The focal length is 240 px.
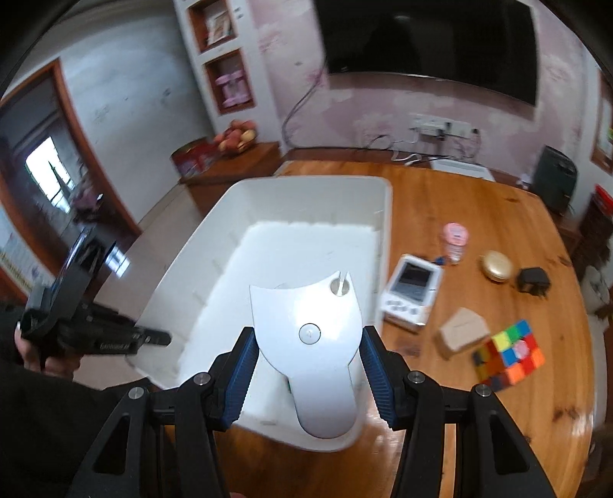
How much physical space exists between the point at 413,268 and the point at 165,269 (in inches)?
63.42

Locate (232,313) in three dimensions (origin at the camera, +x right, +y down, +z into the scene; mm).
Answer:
(-101, 86, 302)

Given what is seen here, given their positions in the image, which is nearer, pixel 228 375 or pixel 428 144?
pixel 228 375

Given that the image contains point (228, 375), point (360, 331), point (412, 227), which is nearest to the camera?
point (228, 375)

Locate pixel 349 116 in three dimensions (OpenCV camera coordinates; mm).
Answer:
(238, -750, 1173)

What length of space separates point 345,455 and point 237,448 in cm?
11.4

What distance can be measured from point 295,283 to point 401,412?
0.267m

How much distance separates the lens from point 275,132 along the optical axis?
4.329 ft

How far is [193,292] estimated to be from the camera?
11.68 inches

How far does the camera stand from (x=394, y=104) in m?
1.022

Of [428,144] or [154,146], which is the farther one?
[154,146]

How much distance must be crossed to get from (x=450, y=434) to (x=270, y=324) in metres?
0.221

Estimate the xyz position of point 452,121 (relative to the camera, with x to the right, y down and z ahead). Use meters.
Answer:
(0.759, -0.694, 0.944)

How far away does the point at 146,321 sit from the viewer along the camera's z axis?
0.718 feet

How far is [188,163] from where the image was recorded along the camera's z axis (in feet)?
3.683

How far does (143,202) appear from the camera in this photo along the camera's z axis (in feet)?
6.380

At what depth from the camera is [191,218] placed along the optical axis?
5.936 feet

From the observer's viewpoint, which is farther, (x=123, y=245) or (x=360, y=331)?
(x=123, y=245)

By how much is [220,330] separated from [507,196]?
61.6 cm

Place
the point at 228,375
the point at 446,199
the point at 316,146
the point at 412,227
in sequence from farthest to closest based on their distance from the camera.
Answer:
the point at 316,146
the point at 446,199
the point at 412,227
the point at 228,375

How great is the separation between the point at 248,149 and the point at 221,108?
372 mm

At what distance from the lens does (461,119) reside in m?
0.909

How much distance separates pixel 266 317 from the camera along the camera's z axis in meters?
0.112
